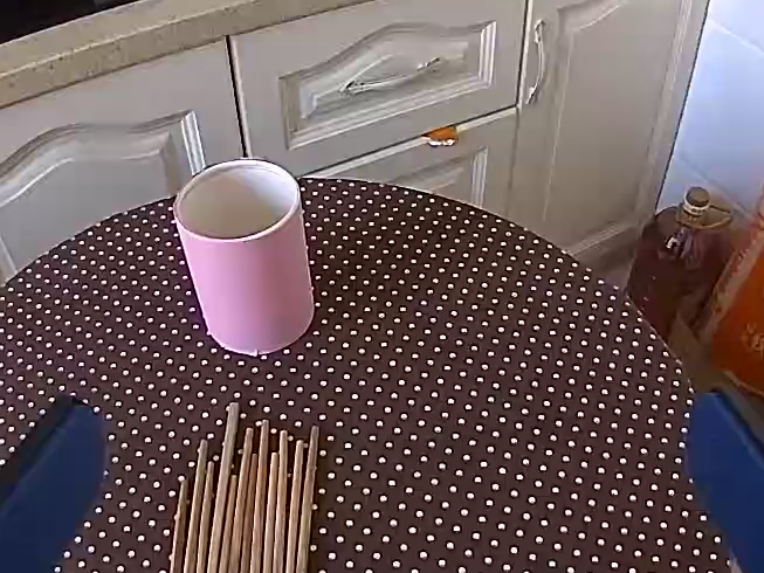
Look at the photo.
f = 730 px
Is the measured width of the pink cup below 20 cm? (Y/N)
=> Y.
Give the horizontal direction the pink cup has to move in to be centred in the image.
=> Right.
